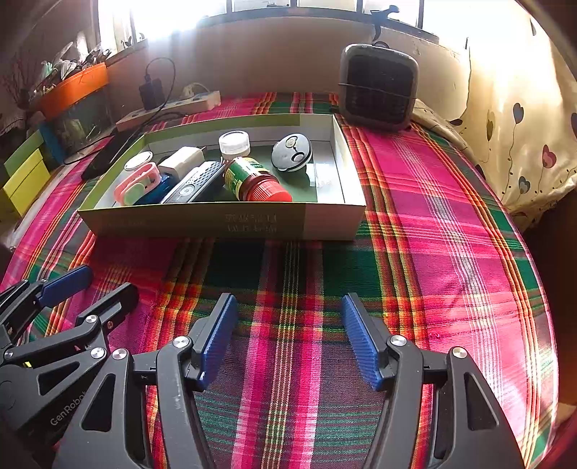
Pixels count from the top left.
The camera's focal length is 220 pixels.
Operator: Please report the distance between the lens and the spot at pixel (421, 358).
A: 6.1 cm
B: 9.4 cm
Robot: A
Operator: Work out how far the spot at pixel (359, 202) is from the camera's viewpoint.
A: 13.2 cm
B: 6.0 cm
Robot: A
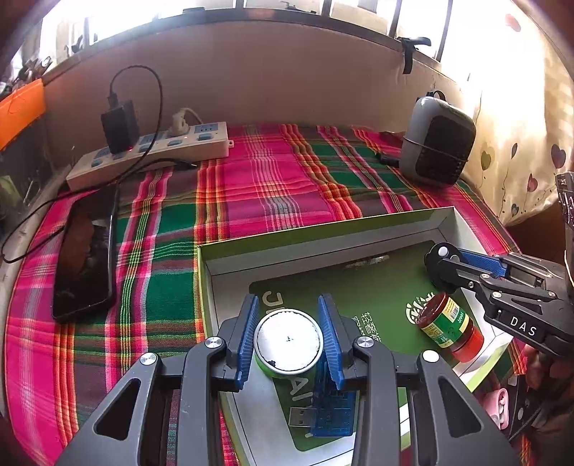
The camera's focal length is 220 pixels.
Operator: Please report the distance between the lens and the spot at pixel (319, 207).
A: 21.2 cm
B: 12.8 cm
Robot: A
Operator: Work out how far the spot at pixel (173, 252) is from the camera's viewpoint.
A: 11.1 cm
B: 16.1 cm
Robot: B
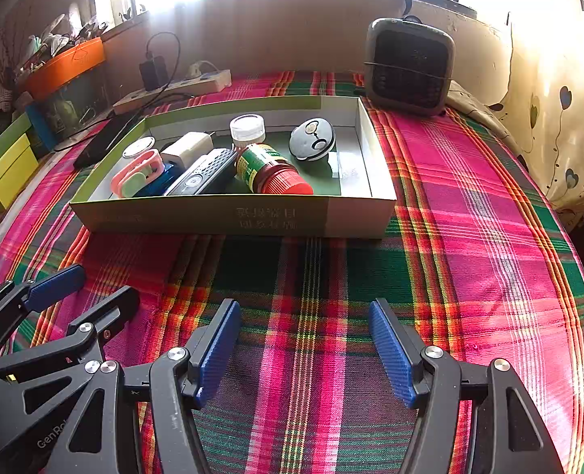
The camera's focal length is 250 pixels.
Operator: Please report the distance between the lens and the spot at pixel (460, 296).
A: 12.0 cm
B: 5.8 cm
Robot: A
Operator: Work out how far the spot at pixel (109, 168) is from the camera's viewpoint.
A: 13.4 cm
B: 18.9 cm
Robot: B
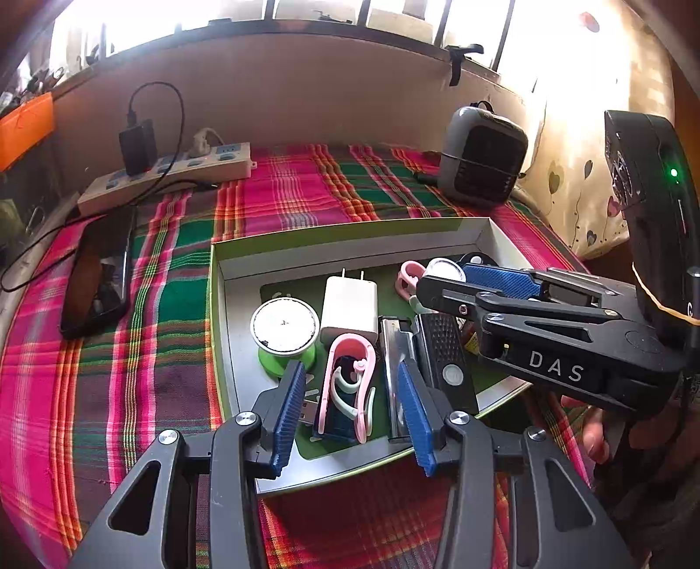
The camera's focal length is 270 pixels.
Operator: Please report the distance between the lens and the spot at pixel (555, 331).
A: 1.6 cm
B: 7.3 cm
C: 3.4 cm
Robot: B
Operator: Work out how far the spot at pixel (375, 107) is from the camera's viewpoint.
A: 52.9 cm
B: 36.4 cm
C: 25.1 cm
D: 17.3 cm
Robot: B
